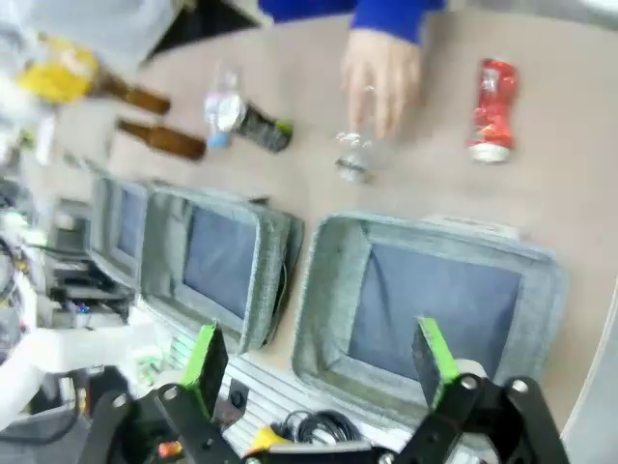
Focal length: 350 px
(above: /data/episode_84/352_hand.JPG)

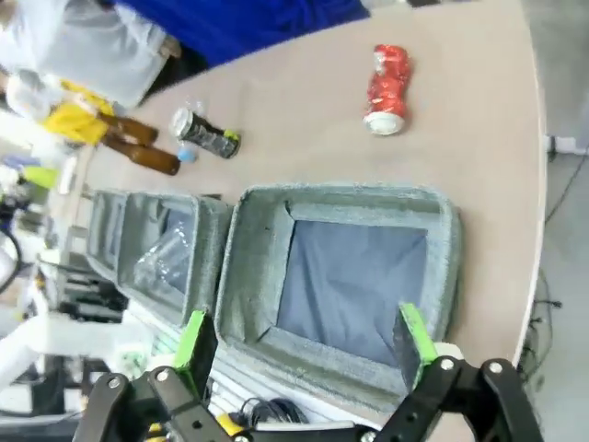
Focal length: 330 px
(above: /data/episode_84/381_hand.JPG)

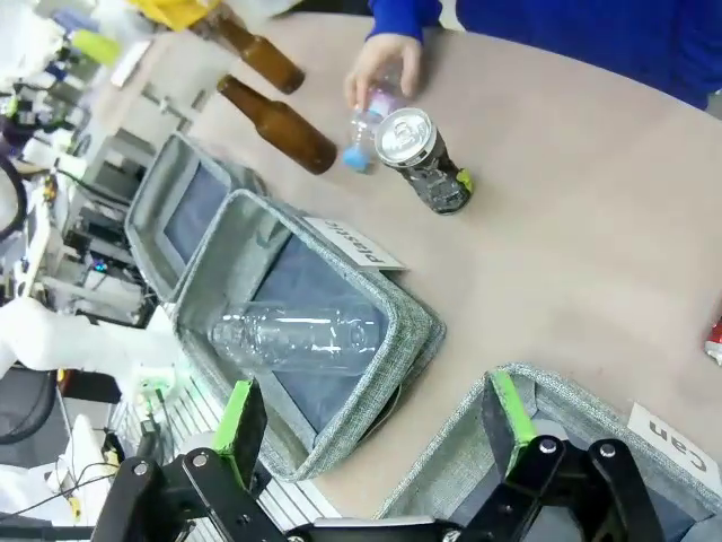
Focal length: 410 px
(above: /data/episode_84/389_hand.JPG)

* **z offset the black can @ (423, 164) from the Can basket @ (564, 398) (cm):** 8.1
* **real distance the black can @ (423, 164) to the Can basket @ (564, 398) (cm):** 21.7
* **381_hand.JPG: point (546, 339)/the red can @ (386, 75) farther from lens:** point (546, 339)
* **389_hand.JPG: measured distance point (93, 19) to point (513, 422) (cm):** 588.4
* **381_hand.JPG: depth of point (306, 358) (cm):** 41.6
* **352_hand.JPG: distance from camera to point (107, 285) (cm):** 219.5
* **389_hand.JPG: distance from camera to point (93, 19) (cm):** 356.9
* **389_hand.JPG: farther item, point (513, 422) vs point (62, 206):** point (62, 206)
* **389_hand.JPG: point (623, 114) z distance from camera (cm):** 35.2
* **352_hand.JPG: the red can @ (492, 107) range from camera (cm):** 34.8
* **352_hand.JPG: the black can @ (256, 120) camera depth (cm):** 47.6
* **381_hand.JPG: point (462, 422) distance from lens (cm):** 28.8
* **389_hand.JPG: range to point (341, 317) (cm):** 45.6
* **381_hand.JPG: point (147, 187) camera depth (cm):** 84.9
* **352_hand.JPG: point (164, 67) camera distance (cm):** 80.8
